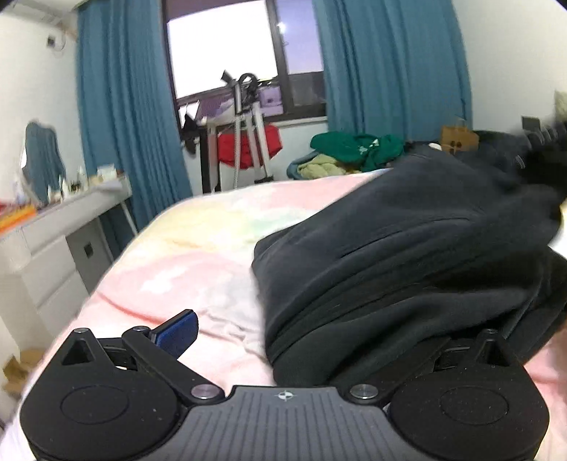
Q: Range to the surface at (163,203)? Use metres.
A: 1.989 metres
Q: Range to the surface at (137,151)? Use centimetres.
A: 184.8 centimetres
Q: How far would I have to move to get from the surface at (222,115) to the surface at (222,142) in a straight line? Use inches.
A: 26.4 inches
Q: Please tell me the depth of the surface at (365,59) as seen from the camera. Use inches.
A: 68.2 inches
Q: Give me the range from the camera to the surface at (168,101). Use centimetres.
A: 177.6 centimetres
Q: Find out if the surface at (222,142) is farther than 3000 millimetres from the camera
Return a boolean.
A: false
